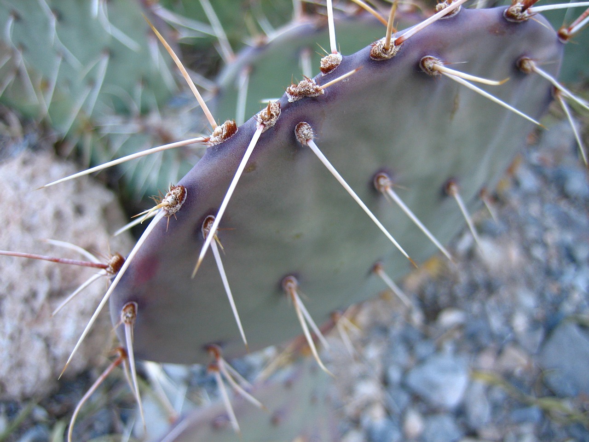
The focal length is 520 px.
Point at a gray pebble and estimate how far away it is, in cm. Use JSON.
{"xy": [440, 380], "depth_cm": 25.2}
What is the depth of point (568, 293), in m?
0.27
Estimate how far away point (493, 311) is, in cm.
27.4
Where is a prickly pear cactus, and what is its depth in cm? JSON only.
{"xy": [319, 206], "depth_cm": 15.0}
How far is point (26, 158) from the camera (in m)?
0.28
